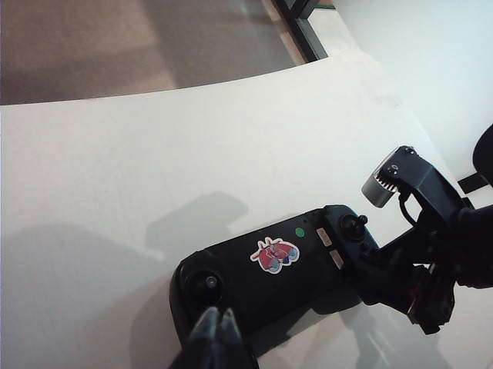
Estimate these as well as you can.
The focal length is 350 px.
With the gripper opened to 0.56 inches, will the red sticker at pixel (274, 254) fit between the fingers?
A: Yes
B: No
B
